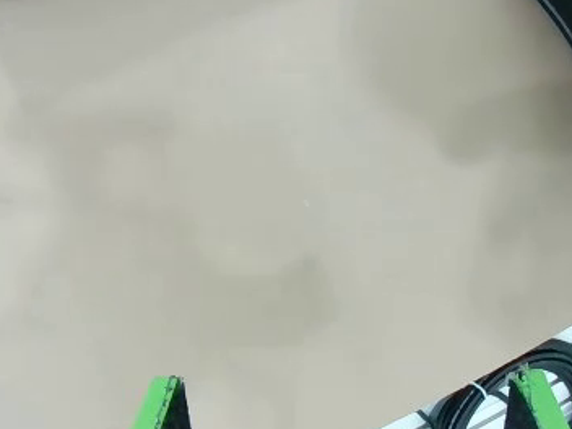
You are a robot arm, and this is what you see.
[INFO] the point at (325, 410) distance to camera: 32 centimetres
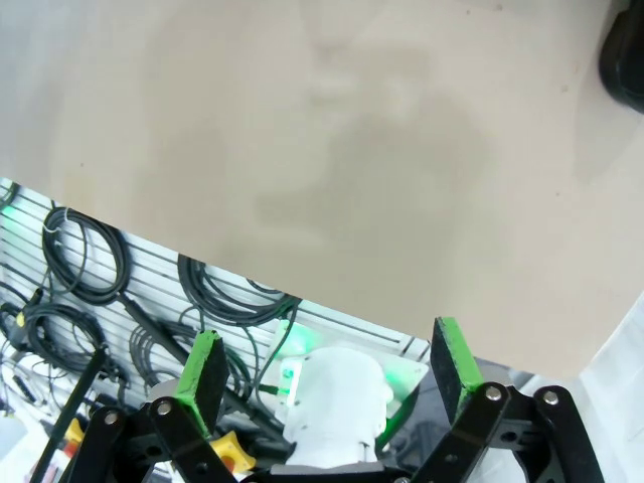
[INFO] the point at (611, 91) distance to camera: 21 centimetres
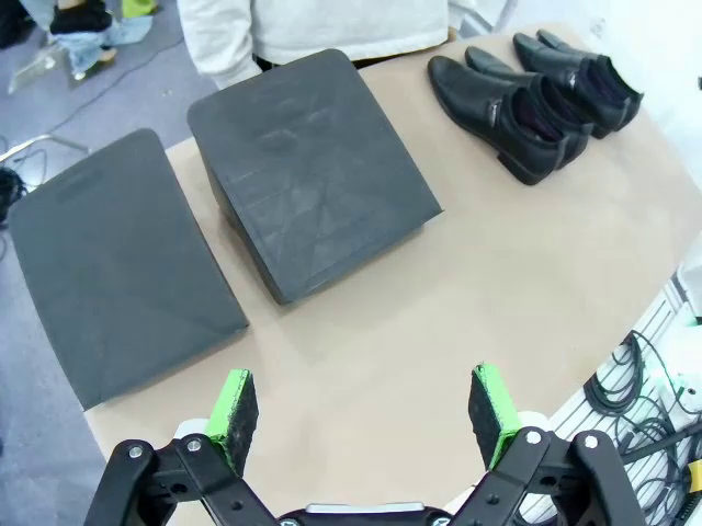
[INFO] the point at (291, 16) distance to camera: 49 centimetres
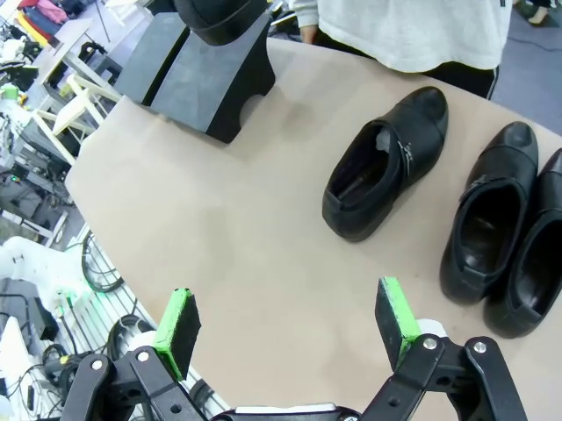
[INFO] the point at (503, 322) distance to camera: 26 centimetres
